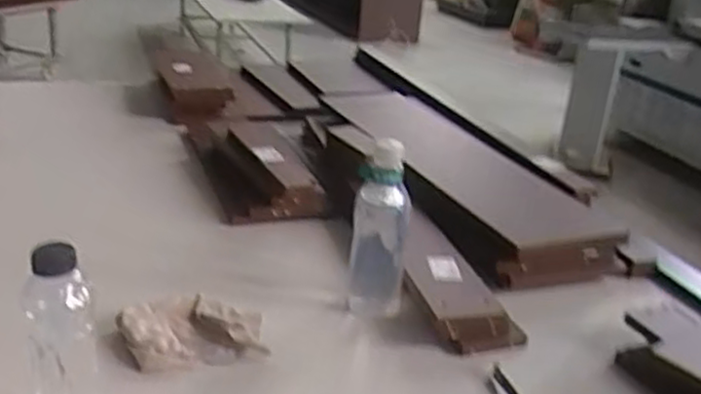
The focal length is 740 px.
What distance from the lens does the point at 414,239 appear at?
1120mm

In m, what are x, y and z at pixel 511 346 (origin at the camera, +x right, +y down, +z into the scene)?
(0.221, 0.205, 1.017)

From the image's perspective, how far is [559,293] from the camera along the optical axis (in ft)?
3.820

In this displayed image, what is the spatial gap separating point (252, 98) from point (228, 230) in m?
0.878

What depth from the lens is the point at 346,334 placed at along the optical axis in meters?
0.978

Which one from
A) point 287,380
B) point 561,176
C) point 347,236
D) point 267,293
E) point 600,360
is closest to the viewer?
point 287,380

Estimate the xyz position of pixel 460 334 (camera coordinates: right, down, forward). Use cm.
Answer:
(14.8, 18.5, 100.4)

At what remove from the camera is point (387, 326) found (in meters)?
1.029

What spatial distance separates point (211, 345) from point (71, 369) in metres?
0.219

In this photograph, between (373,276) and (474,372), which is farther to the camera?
(373,276)

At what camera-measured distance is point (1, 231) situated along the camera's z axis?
4.590 feet

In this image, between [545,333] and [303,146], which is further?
[303,146]

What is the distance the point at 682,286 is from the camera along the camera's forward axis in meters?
1.243

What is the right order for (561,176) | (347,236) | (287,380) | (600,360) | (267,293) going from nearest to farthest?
(287,380) → (600,360) → (267,293) → (347,236) → (561,176)

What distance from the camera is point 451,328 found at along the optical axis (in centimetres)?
99.4

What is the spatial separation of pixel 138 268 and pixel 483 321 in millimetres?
590

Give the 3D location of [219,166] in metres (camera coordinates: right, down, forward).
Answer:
(-0.262, -0.061, 1.485)

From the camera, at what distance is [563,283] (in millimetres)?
1188

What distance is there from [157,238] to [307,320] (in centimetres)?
40.3

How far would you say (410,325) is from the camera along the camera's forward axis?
3.411 feet

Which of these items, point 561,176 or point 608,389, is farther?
point 561,176

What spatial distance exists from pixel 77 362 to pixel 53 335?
4.1cm

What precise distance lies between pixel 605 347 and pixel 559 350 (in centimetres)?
6.5
